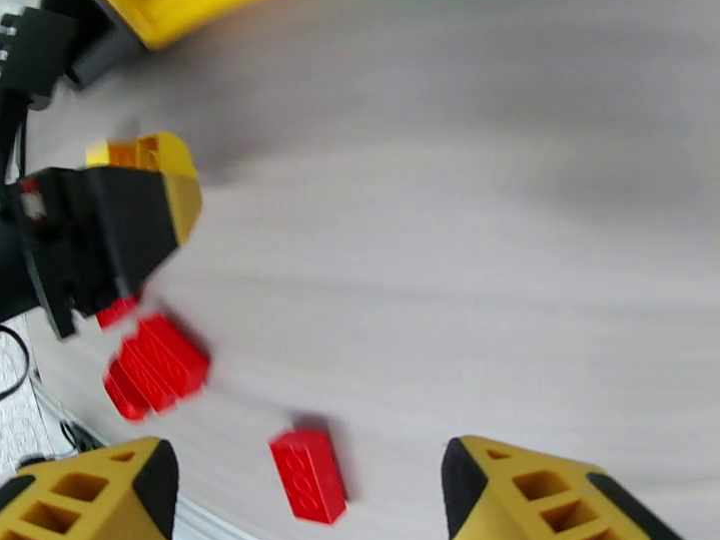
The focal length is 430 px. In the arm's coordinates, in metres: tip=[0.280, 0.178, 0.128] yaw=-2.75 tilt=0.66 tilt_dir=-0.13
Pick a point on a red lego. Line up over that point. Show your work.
Red lego: at (306, 475)
Where the gripper would land: (466, 321)
Gap right in the picture ≈ -0.078 m
Gap up in the picture ≈ -0.107 m
Picture right, in the arm's axes = (cos(yaw), sin(yaw)) = (cos(-2.75), sin(-2.75)) = (-0.924, -0.382)
Picture up, in the arm's axes = (-sin(yaw), cos(yaw)) = (0.382, -0.924)
Move = gap right * picture right + gap up * picture up = -0.078 * (-0.924, -0.382) + (-0.107) * (0.382, -0.924) = (0.031, 0.129) m
New position = tip + move = (0.280, 0.178) + (0.031, 0.129) = (0.311, 0.307) m
Length of the move = sqrt(0.031^2 + 0.129^2) = 0.133 m
Lined up already (within 0.02 m)? 0.133 >= 0.02, so no
